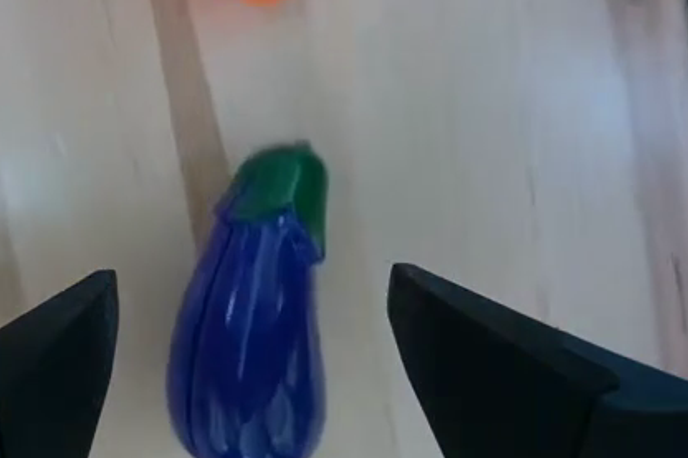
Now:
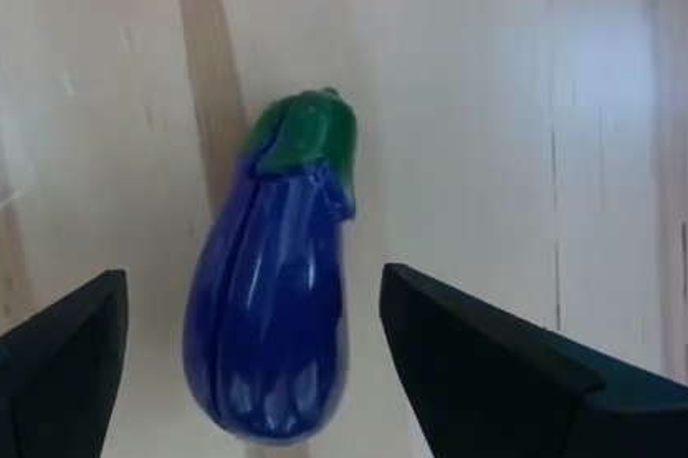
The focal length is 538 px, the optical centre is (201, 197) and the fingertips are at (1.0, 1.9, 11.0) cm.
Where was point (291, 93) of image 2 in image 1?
[266, 144]
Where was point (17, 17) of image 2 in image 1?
[16, 84]
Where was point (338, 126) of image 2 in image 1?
[304, 173]
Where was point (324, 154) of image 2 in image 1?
[290, 199]
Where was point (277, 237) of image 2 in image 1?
[249, 277]
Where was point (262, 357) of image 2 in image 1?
[237, 395]
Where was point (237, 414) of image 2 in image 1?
[215, 452]
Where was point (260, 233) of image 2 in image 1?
[233, 275]
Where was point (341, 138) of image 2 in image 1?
[311, 187]
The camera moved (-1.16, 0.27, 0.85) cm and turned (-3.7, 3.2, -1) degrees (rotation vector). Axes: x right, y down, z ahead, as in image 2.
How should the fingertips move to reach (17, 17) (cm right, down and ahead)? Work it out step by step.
Same point in image 1: (16, 84)
Lens distortion: small
Corrected for the turn = (16, 84) rotated by (3.7, -3.2, 1) degrees = (-19, 41)
Shift in x = -19 - 17 = -36 px
Pixels from centre = -19 - 201 = -220 px
Depth = (focal length * move right - pixels from centre * move ahead) / shift = (538 * (-1.16) - (-220) * 0.85) / (-36) = (-624.08 - (-187)) / (-36) = -437.08 / (-36) = 12.1 cm
Right of the camera = (x - centre x) * depth / focal length = (17 - 201) * 12.1 / 538 = -4.1 cm
Down from the camera = (y - centre y) * depth / focal length = (17 - 197) * 12.1 / 538 = -4.0 cm
From the fingertips = (right, down, depth) - fingertips = (-4.1, -4.0, 12.1) - (1.0, 1.9, 11.0) = (-5.1, -5.9, 1.1) cm
Is that point where the fingertips would close? no
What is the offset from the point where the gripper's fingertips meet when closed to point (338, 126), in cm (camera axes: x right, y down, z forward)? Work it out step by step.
Same point in image 1: (304, 173)
Lens distortion: small
Corrected for the turn = (304, 173) rotated by (3.7, -3.2, 1) degrees = (274, 140)
Shift in x = 274 - 338 = -64 px
Pixels from centre = 274 - 201 = 73 px
Depth = (focal length * move right - pixels from centre * move ahead) / shift = (538 * (-1.16) - 73 * 0.85) / (-64) = (-624.08 - 62.05) / (-64) = -686.13 / (-64) = 10.7 cm
Right of the camera = (x - centre x) * depth / focal length = (338 - 201) * 10.7 / 538 = 2.7 cm
Down from the camera = (y - centre y) * depth / focal length = (126 - 197) * 10.7 / 538 = -1.4 cm
From the fingertips = (right, down, depth) - fingertips = (2.7, -1.4, 10.7) - (1.0, 1.9, 11.0) = (1.7, -3.3, -0.3) cm
Is that point where the fingertips would close? no
